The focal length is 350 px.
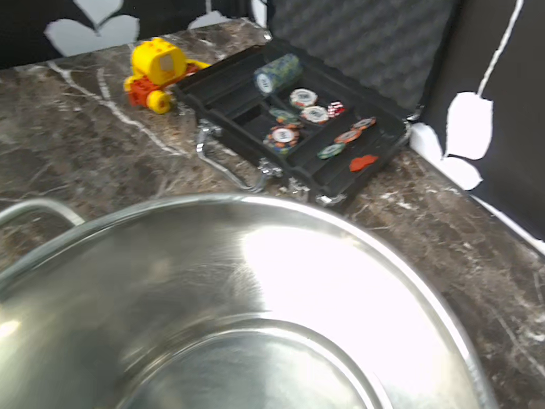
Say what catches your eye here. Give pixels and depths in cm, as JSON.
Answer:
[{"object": "pot", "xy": [308, 264], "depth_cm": 25.1}]

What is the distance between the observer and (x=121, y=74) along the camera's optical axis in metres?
0.627

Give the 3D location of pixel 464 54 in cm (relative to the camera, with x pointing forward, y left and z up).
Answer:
(44.2, -25.0, 18.1)

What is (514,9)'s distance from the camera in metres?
0.375

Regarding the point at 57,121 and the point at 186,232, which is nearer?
the point at 186,232

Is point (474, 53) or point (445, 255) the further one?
point (474, 53)

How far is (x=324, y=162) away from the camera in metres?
0.483

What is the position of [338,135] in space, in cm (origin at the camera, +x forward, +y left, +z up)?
(52.6, -10.1, 9.3)

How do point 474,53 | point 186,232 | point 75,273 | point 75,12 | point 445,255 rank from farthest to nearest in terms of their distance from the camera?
1. point 75,12
2. point 474,53
3. point 445,255
4. point 186,232
5. point 75,273

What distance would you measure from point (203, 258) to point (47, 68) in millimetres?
508

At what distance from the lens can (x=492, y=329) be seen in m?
0.339

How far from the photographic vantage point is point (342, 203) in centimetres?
44.2

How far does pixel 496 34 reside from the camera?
40.0cm

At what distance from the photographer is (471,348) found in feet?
0.538

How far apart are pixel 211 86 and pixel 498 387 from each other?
531mm

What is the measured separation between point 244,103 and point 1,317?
1.384ft

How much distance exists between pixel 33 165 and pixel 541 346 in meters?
0.623

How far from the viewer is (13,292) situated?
0.203 m
